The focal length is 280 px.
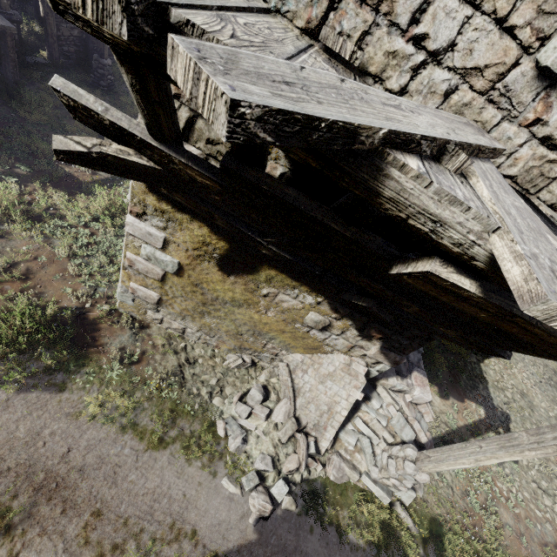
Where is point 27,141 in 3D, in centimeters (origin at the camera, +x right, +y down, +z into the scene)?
(-843, -460, 935)

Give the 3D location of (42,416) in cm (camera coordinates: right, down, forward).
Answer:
(-412, 241, 486)

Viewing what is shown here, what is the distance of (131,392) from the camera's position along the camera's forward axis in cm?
566

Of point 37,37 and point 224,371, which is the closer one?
point 224,371

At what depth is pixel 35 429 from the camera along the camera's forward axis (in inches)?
186

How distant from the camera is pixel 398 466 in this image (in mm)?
5934

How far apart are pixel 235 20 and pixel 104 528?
6.48 meters

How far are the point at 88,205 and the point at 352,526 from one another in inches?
408

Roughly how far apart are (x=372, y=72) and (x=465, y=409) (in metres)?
10.2

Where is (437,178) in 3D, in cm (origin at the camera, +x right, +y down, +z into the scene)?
(89, -56, 157)

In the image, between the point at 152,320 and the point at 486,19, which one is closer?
the point at 486,19

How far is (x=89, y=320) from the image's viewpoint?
6.30 metres

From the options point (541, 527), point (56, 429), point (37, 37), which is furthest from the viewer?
point (37, 37)

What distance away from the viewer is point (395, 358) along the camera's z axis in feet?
18.9

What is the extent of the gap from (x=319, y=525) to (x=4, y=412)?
6.01 m

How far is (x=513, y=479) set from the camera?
7.95 m

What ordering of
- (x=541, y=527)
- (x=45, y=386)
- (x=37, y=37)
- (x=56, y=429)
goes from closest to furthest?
(x=56, y=429) < (x=45, y=386) < (x=541, y=527) < (x=37, y=37)

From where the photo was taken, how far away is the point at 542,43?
2.45 metres

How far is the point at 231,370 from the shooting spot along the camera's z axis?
6.88 meters

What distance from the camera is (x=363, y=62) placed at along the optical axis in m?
2.76

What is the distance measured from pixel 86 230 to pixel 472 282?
9.02 metres

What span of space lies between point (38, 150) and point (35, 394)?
831 centimetres

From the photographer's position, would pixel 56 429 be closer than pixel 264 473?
Yes
